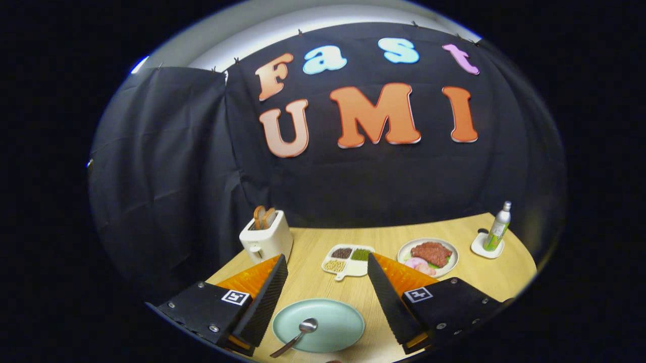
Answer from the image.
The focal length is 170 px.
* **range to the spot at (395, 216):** 0.692 meters
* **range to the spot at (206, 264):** 0.687 meters
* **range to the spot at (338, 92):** 0.568 meters
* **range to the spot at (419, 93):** 0.468 meters
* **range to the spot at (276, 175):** 0.821 meters
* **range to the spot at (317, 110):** 0.628 meters
